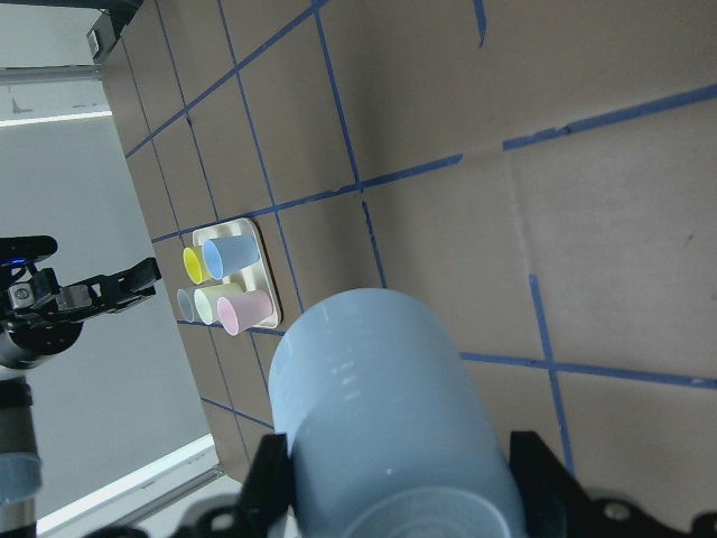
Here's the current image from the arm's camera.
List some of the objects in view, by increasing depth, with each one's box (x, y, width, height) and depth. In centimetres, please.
1. pink cup: [217, 290, 56, 46], 94.3 cm
2. white tray: [193, 219, 89, 109], 100.8 cm
3. yellow cup: [183, 247, 29, 38], 105.1 cm

